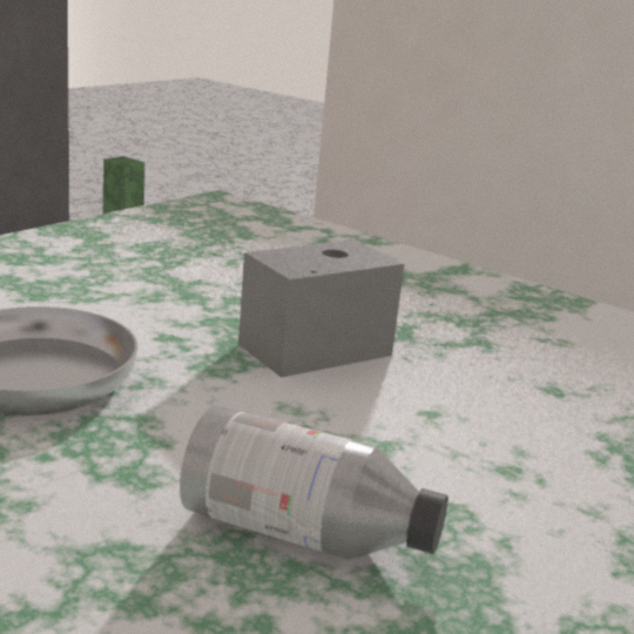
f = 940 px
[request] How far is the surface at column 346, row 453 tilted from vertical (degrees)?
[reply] 80
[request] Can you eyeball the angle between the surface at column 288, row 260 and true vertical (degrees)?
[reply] 90
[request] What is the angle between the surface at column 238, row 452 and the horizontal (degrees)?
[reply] 42
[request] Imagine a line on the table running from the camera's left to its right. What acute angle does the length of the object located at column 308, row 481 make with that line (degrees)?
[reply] 20
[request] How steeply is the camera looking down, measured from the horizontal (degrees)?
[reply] 22
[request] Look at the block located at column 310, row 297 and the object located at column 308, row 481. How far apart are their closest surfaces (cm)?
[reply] 14.5
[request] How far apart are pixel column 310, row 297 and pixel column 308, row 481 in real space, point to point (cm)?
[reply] 22.4
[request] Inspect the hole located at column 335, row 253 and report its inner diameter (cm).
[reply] 2.0
